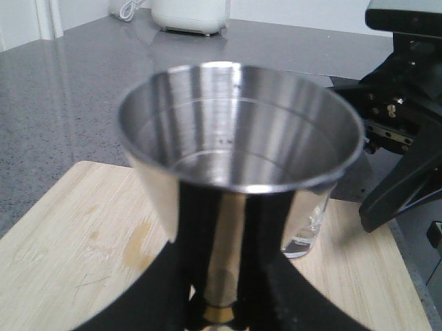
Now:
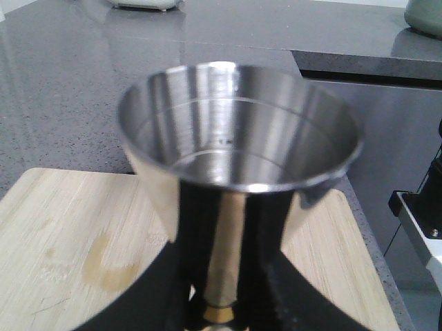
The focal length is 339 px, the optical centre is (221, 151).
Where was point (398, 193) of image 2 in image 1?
[437, 223]
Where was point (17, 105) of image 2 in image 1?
[70, 108]
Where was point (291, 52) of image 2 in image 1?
[330, 77]
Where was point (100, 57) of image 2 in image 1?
[146, 72]
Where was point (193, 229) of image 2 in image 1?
on the gripper
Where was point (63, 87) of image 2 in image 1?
[112, 95]
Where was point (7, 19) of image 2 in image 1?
[65, 35]
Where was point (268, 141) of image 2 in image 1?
moved
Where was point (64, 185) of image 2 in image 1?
[110, 178]
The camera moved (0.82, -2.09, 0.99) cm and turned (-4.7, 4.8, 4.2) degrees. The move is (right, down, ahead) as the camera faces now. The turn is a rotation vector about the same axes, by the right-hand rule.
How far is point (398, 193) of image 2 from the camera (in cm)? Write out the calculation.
In image 1: (437, 223)
Lens distortion: small
With the camera's turn undone = (437, 223) rotated by (4.7, -4.8, -4.2) degrees = (400, 178)
Parallax in y = 178 - 193 = -15 px
Pixels from centre = 178 - 151 = 27 px
Depth = (focal length · move down - pixels from centre · move ahead) / parallax = (339 · (-2.09) - 27 · 0.99) / (-15) = (-708.51 - 26.73) / (-15) = -735.24 / (-15) = 49.0 cm
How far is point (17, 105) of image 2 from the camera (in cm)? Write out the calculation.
In image 1: (70, 108)
Lens distortion: small
With the camera's turn undone = (70, 108) rotated by (4.7, -4.8, -4.2) degrees = (28, 90)
Parallax in y = 90 - 105 = -15 px
Pixels from centre = 90 - 151 = -61 px
Depth = (focal length · move down - pixels from centre · move ahead) / parallax = (339 · (-2.09) - (-61) · 0.99) / (-15) = (-708.51 - (-60.39)) / (-15) = -648.12 / (-15) = 43.2 cm
